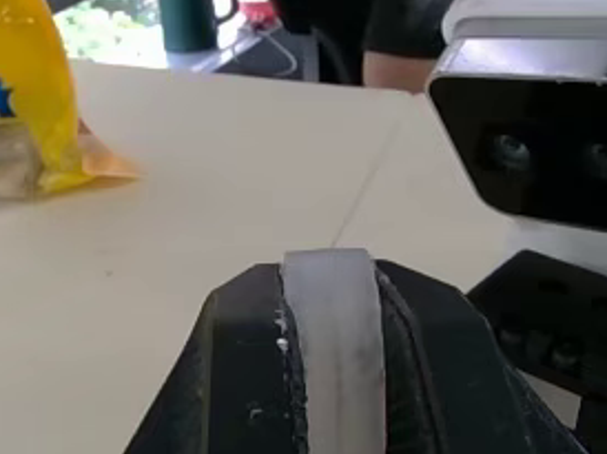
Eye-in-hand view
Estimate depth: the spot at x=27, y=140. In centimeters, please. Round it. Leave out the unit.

55

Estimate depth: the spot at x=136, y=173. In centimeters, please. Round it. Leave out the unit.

60

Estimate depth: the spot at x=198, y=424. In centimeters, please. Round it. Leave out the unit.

7

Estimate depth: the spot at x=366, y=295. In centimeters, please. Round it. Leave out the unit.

9

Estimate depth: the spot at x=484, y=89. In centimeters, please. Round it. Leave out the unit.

15

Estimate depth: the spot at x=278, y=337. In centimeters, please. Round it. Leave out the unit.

8

